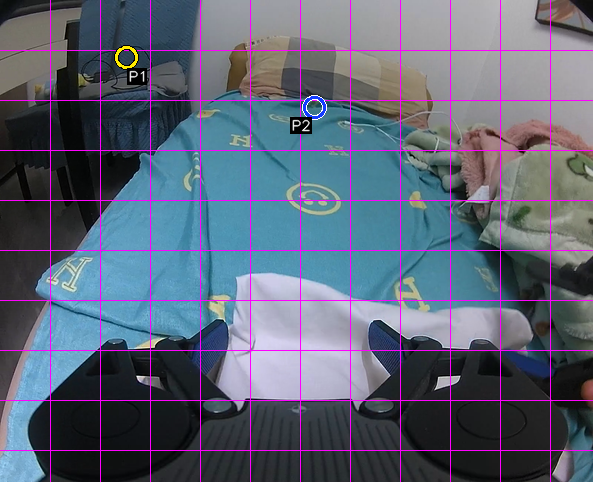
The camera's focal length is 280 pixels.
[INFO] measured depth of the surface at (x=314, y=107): 27.5 inches
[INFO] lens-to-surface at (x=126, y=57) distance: 30.3 inches
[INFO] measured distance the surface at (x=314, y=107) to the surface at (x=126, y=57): 35.4 inches
